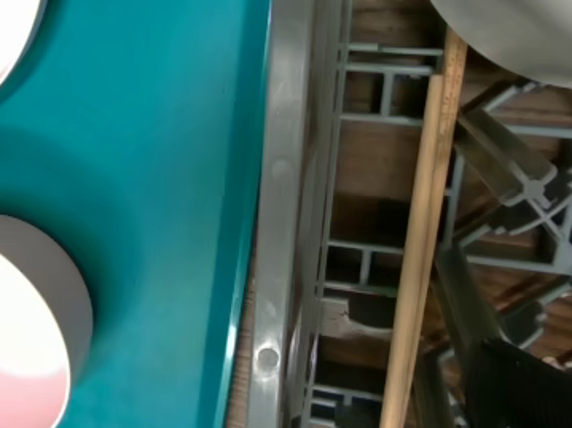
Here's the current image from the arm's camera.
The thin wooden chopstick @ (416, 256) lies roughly 11 cm from the fingertips.
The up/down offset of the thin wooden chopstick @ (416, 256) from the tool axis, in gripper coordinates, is 3 cm down.
